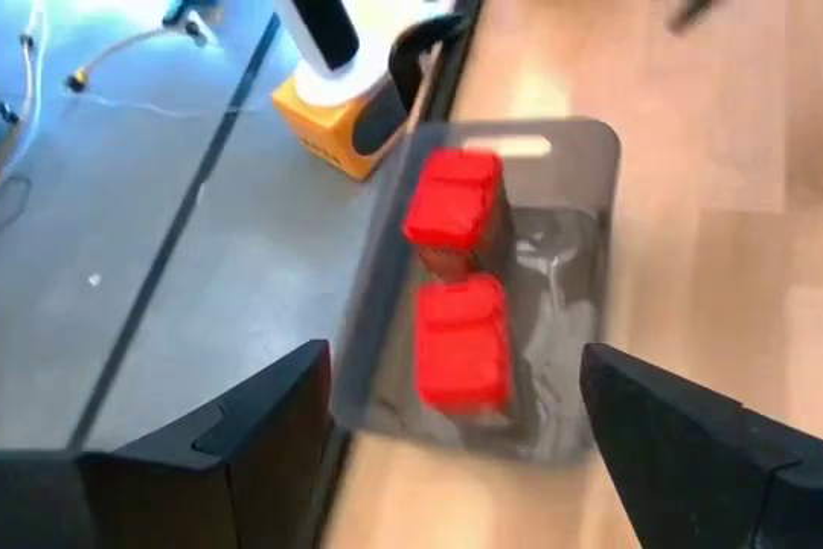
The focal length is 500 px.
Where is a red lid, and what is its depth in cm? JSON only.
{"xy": [461, 313], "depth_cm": 25.1}
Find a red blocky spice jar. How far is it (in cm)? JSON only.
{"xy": [457, 227], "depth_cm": 27.3}
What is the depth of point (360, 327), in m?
0.28
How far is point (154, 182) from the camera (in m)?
1.92
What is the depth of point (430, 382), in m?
0.24
